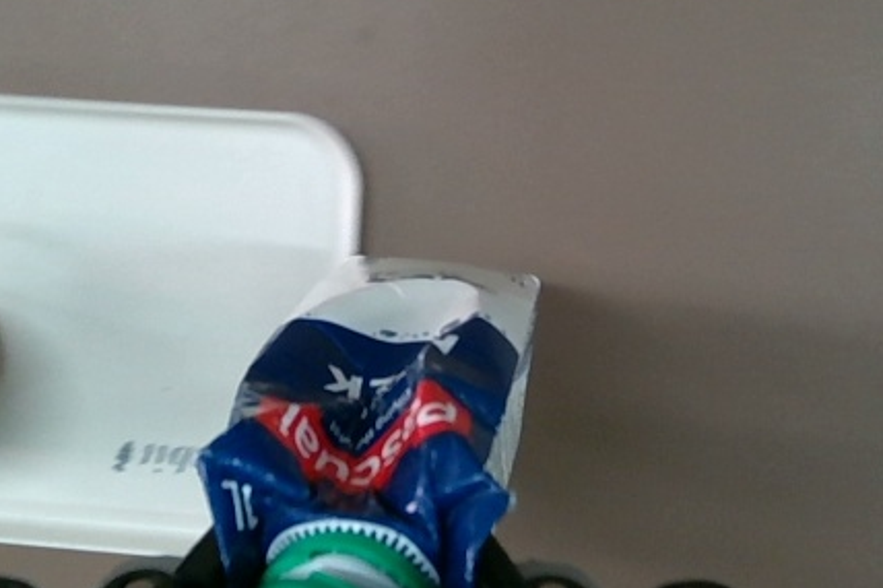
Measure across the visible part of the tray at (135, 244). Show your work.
Real size ≈ 22.3 cm
Opposite edges: (29, 542), (58, 100)
Apparent size = √((58 - 29)² + (542 - 100)²) = 443 px
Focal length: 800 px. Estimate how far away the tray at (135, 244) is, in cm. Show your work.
Depth = focal length · real size / apparent size = 800 · 22.3 / 443 = 40.3 cm
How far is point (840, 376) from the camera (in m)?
0.377
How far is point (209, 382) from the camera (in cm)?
38.9
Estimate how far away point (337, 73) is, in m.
0.368
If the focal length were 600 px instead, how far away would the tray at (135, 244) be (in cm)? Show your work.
Depth = focal length · real size / apparent size = 600 · 22.3 / 443 = 30.2 cm
